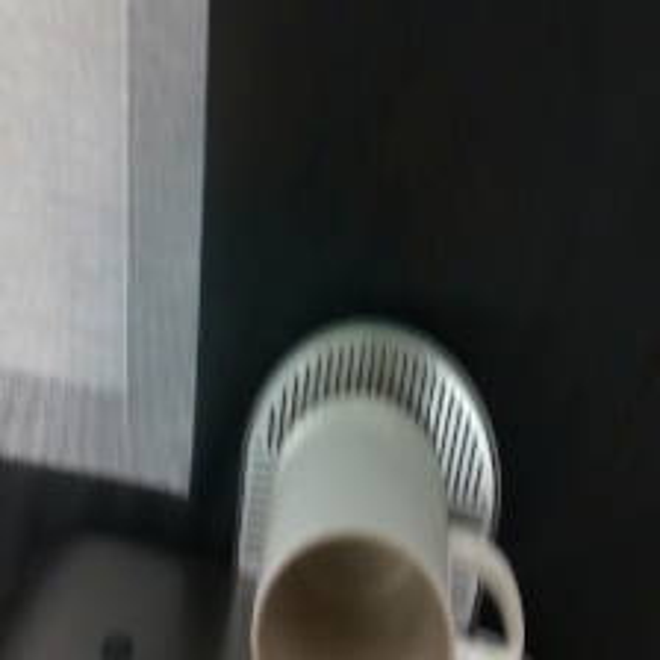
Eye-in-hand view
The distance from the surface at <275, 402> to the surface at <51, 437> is 15 cm.
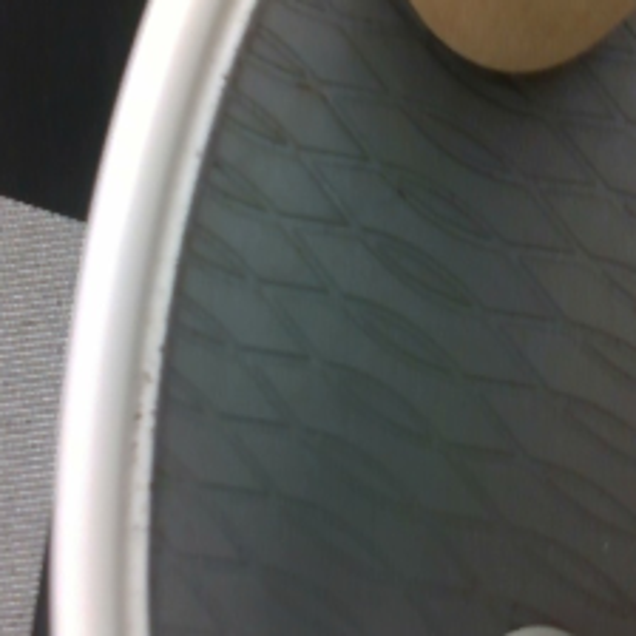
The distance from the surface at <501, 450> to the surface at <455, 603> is 2 cm.
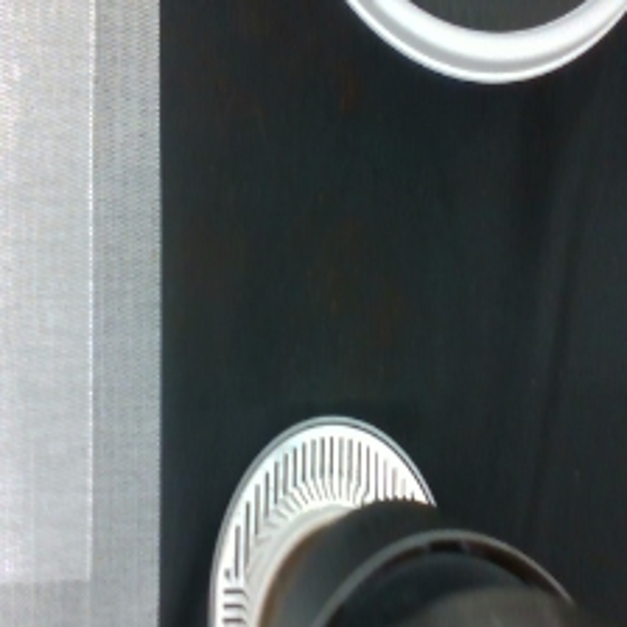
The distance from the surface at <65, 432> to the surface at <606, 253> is 37 cm.
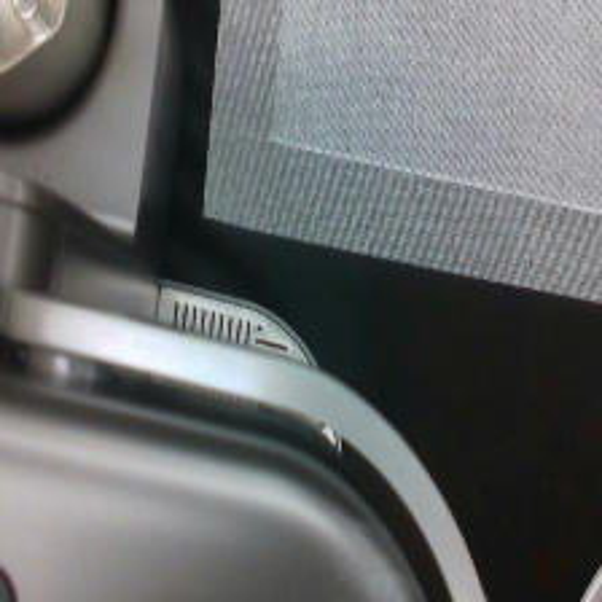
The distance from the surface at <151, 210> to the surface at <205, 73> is 12 cm.
